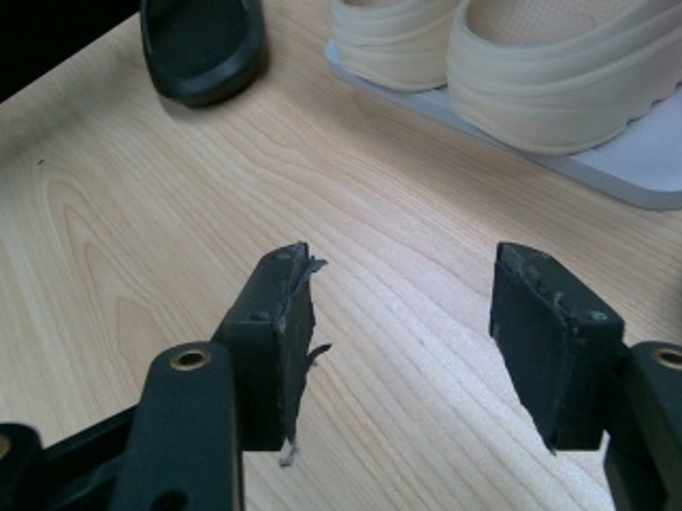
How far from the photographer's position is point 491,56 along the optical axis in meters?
0.183

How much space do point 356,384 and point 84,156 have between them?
286 millimetres

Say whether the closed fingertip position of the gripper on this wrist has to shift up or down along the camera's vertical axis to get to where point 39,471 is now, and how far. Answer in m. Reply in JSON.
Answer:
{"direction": "down", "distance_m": 0.018}

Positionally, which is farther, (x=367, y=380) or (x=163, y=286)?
(x=163, y=286)

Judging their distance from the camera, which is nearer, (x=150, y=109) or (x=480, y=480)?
(x=480, y=480)

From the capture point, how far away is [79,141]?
36.6cm

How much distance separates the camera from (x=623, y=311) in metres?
0.170

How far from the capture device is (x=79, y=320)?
0.849ft

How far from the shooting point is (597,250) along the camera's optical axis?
187 millimetres

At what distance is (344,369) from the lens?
0.194m

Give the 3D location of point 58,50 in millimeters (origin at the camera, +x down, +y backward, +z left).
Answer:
(-211, -488, 289)

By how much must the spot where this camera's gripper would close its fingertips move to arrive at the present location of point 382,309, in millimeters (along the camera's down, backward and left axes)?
(15, -92, -4)

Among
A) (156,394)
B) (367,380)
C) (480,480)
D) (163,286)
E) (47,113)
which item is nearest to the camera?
(156,394)

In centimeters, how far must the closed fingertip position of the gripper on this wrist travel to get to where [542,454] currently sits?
9.1

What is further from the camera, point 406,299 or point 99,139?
point 99,139

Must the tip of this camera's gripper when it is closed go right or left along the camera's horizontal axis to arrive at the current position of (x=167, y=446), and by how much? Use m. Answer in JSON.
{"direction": "left", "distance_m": 0.035}

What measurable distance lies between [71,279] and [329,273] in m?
0.163

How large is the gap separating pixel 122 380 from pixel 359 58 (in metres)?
0.205

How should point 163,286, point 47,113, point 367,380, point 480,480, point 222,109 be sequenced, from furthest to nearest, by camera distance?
point 47,113 → point 222,109 → point 163,286 → point 367,380 → point 480,480

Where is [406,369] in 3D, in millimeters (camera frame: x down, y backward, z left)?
(46, -186, -26)

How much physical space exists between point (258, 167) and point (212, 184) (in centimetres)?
3.1

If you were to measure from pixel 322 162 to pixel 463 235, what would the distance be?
0.098m

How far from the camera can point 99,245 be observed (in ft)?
0.947

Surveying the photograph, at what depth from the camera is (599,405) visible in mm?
73

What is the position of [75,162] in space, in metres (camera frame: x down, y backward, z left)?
(-0.069, -0.351, 0.196)

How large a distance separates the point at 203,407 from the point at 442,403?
13.1 centimetres

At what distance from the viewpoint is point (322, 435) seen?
7.15 inches
